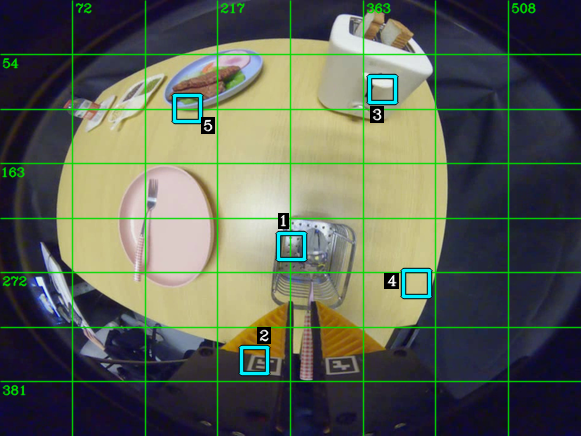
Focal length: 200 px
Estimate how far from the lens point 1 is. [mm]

270

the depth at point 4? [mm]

275

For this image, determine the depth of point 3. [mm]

173

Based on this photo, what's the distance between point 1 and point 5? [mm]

336

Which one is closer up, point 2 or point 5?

point 2

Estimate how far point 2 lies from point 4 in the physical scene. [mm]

328

